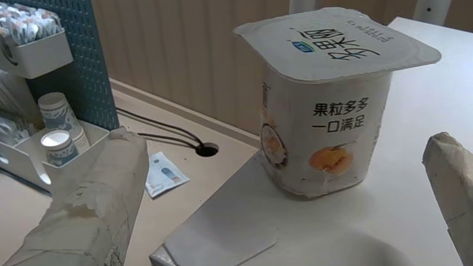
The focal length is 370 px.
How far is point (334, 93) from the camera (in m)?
0.130
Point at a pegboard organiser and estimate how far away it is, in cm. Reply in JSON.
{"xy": [80, 80], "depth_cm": 77.2}
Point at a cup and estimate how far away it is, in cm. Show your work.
Position in the image: (62, 151)
Edge pixels: (50, 131), (65, 162)
Span in the image = √((65 - 50)² + (162 - 131)²) = 34 px
Physical span ≈ 7.0 cm
Distance from the camera = focal length · physical span / span in the image = 370 · 7.0 / 34 = 76.2 cm
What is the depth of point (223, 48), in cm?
85.5
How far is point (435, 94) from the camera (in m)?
0.239
